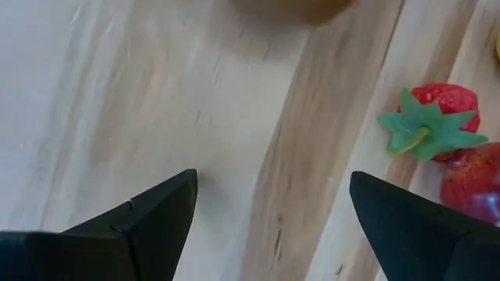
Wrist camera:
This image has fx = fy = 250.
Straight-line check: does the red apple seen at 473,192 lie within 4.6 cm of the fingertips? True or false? false
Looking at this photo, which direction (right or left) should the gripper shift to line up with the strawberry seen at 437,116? right
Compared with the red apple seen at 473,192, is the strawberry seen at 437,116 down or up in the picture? up
